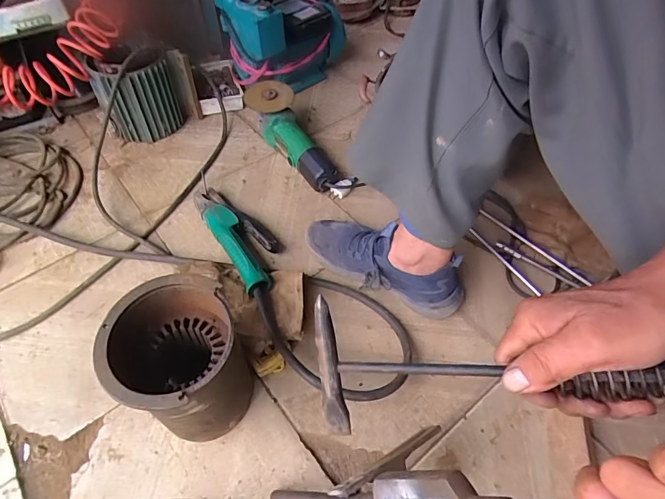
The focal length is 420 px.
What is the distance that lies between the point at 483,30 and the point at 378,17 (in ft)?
3.49

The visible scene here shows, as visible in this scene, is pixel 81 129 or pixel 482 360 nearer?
pixel 482 360

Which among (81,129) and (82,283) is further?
(81,129)

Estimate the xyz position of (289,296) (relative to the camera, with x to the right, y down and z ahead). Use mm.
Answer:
(-65, 70, 633)

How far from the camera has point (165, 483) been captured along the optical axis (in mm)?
510

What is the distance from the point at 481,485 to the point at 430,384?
0.432ft

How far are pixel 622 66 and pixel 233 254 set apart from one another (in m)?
0.54

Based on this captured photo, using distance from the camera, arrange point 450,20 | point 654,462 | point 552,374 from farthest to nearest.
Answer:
point 450,20
point 552,374
point 654,462

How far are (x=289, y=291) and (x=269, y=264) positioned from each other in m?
0.09

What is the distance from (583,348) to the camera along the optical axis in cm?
25.5

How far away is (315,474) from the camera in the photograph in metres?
0.52

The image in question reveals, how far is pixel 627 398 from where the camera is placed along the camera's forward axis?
10.79 inches

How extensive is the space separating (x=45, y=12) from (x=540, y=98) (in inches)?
35.00

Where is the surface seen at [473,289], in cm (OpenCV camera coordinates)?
(22.8, 6.5, 68.5)

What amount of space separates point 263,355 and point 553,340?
0.40 meters

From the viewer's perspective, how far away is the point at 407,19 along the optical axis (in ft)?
4.30

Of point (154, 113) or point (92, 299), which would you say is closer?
point (92, 299)

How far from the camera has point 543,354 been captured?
0.889 ft

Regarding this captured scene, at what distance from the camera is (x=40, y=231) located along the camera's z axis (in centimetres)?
71.8

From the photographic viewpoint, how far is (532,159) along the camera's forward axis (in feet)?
2.52

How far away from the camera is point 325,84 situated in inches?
41.50

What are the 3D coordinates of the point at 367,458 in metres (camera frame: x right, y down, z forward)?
(0.043, 0.267, 0.538)

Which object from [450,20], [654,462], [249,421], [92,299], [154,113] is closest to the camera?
[654,462]
